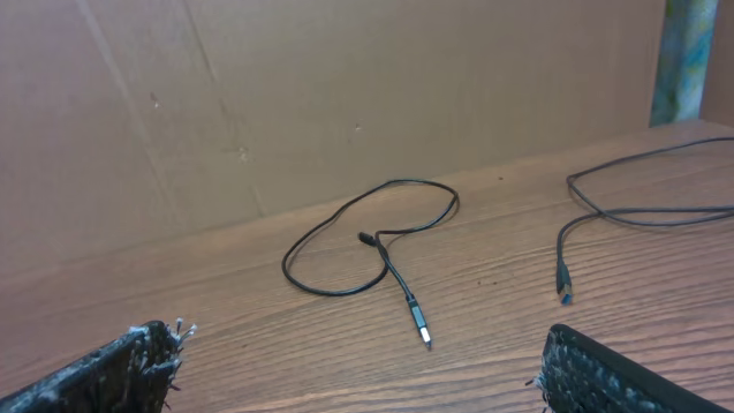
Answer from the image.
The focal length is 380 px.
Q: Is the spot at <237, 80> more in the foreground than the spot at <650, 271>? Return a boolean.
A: False
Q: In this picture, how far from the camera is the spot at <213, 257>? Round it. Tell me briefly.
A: It's roughly 55 centimeters from the lens.
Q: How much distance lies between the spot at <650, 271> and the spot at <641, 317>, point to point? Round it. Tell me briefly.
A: roughly 6 centimeters
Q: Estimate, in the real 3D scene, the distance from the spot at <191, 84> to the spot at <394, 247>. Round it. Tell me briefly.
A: Around 39 centimeters, point to point.
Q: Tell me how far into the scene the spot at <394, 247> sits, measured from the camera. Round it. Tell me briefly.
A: Maybe 47 centimeters.
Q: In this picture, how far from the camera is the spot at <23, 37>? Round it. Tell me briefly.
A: 52 centimeters or so.
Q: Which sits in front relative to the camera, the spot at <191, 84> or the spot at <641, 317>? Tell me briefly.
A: The nearer one is the spot at <641, 317>.
